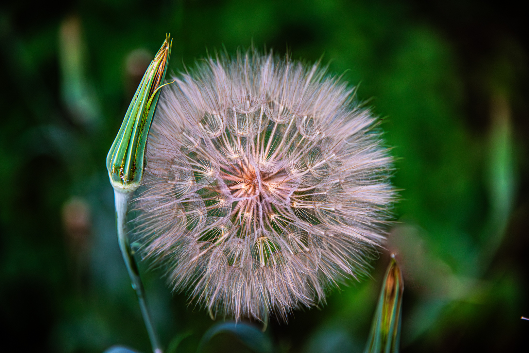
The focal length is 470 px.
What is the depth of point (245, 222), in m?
0.15
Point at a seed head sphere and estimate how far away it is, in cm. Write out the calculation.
Location: (262, 186)
Edge pixels: (253, 317), (270, 54)
Apparent size = √((270 - 253)² + (317 - 54)²) = 264 px
True size ≈ 8.3 cm
Distance from the camera = focal length × true size / apparent size = 470 × 8.3 / 264 = 14.8 cm
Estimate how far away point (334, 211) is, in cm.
14.7
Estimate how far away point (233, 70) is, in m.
0.15
